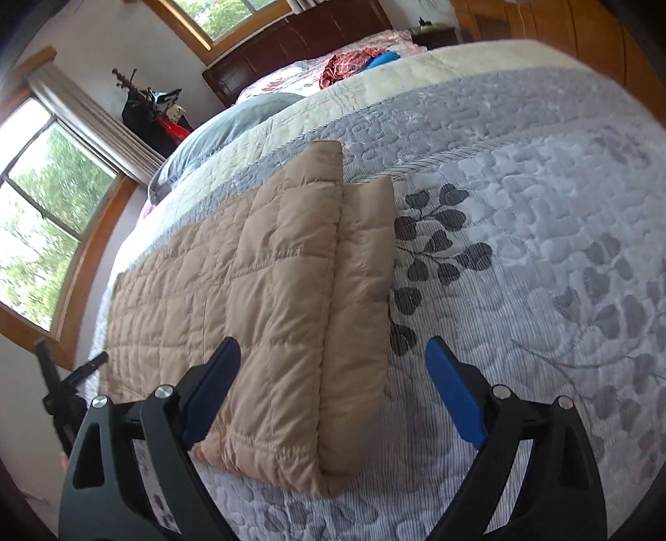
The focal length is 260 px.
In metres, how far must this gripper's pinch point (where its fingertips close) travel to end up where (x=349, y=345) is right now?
0.017

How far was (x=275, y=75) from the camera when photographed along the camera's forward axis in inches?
64.97

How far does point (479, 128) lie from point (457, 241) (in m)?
0.142

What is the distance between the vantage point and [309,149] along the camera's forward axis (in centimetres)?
20.2

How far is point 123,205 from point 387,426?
2079 millimetres

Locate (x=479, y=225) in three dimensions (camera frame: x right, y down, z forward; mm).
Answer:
(108, -35, 165)

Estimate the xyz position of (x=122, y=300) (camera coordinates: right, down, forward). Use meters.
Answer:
(-0.370, 0.048, 0.330)

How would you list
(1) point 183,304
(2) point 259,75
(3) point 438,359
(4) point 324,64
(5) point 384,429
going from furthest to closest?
(2) point 259,75
(4) point 324,64
(1) point 183,304
(5) point 384,429
(3) point 438,359

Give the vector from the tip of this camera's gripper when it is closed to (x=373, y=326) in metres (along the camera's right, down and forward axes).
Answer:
(0.022, -0.005, 0.019)

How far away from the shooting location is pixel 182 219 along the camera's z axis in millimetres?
428

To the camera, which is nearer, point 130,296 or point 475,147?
point 475,147

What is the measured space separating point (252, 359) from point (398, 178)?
0.194 m

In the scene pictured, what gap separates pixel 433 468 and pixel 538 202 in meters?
0.203

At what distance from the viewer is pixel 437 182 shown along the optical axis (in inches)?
7.78

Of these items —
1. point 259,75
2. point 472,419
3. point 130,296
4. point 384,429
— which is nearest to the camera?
point 472,419

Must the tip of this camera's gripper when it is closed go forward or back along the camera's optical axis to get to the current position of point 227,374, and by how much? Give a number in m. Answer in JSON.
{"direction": "back", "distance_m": 0.034}

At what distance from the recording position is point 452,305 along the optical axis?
15.4 centimetres

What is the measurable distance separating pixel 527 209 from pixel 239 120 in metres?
0.866

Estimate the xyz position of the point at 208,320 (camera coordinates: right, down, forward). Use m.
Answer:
(-0.100, 0.038, 0.184)

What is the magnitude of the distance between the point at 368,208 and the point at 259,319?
0.342ft

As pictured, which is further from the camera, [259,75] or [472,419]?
[259,75]

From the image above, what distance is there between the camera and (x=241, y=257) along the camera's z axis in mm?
194

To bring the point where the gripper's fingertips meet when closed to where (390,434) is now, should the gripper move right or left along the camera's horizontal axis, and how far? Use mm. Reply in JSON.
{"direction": "right", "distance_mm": 34}

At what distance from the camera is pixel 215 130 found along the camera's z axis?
29.25 inches

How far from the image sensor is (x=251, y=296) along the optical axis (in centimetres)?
16.6

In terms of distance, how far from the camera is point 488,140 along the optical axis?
0.621 feet

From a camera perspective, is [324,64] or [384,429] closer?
[384,429]
